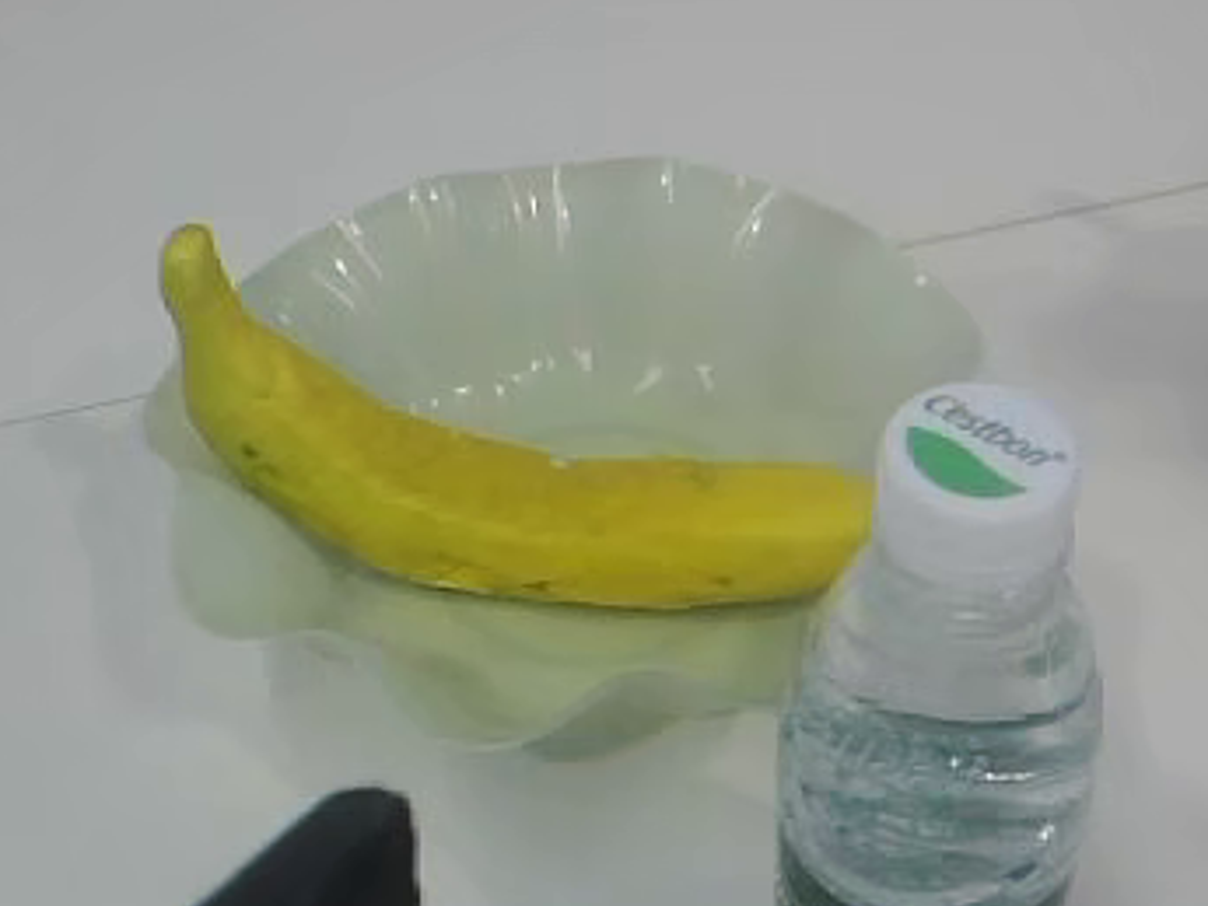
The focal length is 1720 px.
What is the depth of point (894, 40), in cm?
70.3
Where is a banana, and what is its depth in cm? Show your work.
Pixel: (446, 508)
Endpoints: (183, 356), (801, 593)
Apparent size = √((801 − 183)² + (593 − 356)²) = 662 px
Real size ≈ 16.8 cm
Distance from the camera = focal length × real size / apparent size = 1720 × 16.8 / 662 = 43.6 cm
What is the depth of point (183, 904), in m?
0.405
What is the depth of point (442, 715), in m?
0.422
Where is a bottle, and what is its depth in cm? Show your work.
Pixel: (943, 722)
Endpoints: (782, 747), (1094, 754)
Apparent size = √((1094 − 782)² + (754 − 747)²) = 312 px
Real size ≈ 5.6 cm
Distance from the camera = focal length × real size / apparent size = 1720 × 5.6 / 312 = 30.9 cm
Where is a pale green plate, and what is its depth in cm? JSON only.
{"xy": [600, 302], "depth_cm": 53.3}
